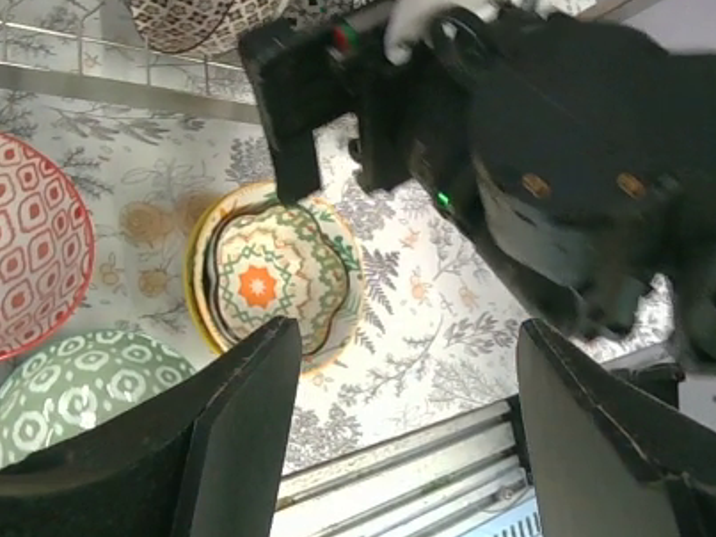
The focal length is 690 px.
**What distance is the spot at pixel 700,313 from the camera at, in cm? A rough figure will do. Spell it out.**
twenty centimetres

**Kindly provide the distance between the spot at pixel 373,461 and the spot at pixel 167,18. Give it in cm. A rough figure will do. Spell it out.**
thirty-four centimetres

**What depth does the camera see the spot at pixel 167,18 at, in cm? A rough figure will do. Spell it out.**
forty-two centimetres

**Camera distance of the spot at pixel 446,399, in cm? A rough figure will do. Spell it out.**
fifty-eight centimetres

